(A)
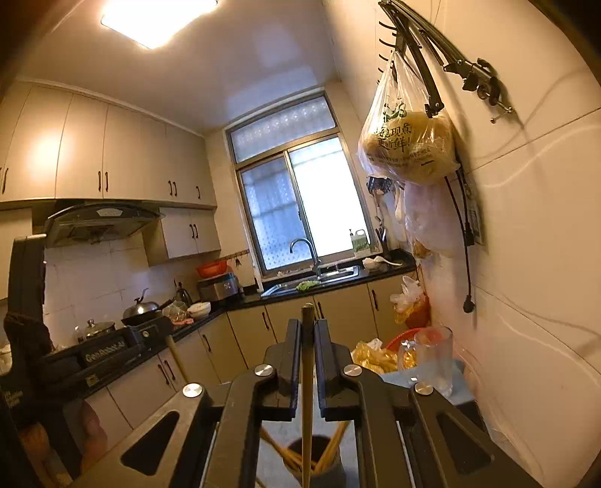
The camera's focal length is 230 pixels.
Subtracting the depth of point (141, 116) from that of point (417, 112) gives -86 cm.
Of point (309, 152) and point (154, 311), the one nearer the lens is point (154, 311).
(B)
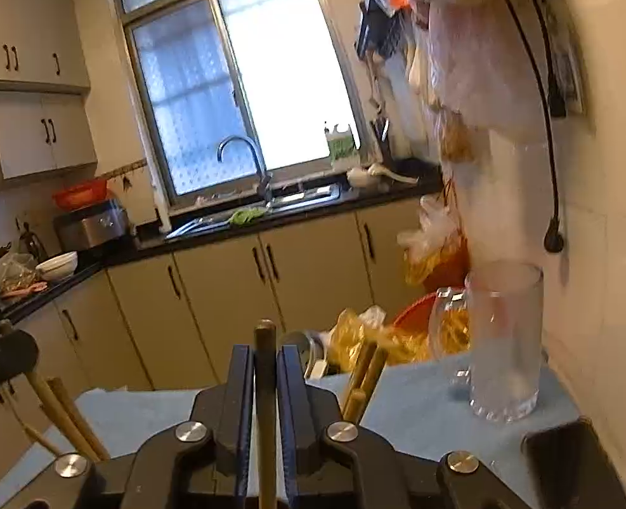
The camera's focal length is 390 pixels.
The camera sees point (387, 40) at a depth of 139 cm.
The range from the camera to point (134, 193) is 201 cm.
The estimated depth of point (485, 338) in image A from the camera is 48 cm.
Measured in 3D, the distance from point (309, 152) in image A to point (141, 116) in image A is 162 cm.
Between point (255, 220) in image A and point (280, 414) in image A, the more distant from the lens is point (255, 220) in image A.
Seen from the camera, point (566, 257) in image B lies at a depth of 53 cm.
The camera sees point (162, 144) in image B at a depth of 207 cm.
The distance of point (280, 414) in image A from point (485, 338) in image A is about 67 cm.
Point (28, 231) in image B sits 163 cm from the camera.
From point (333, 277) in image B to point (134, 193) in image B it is 128 cm.
